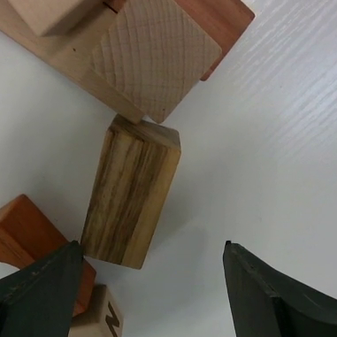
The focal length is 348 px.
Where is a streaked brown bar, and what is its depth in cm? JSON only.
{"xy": [130, 189], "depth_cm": 13.9}
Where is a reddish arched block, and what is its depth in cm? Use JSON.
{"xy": [11, 232], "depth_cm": 15.0}
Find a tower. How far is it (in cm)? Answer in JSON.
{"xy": [145, 48], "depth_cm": 10.1}
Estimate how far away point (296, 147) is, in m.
0.160
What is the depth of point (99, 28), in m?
0.125
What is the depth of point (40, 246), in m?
0.158
